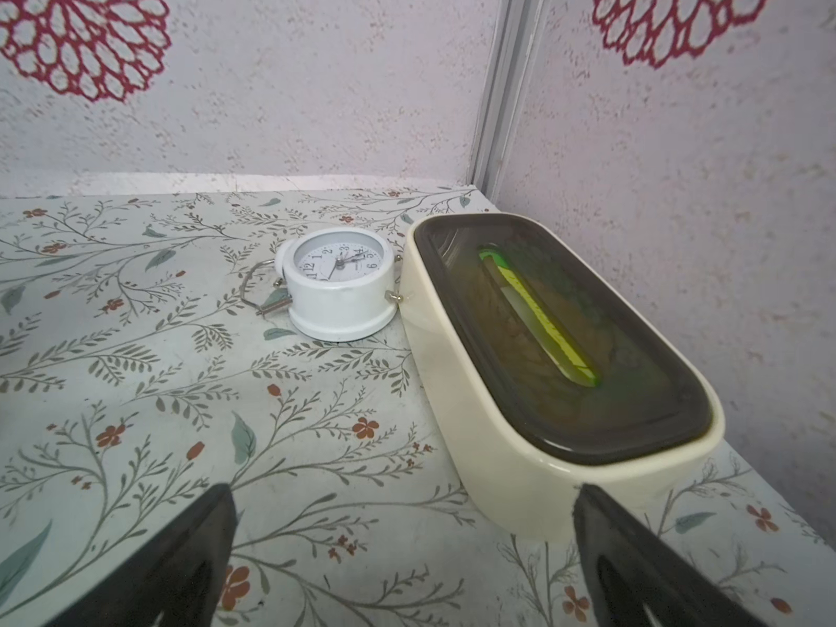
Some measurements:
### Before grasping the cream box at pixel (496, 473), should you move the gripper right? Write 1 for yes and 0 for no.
1

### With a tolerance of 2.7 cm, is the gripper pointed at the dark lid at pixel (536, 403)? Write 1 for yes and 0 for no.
0

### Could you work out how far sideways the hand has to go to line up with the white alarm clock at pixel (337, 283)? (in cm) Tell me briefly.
4.7 cm left, roughly.

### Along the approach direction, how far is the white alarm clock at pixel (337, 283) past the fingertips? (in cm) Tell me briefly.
Estimated 15.2 cm.

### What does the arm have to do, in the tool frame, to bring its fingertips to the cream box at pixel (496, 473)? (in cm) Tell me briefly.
Go 3.9 cm right, 4.2 cm down and 4.5 cm forward.

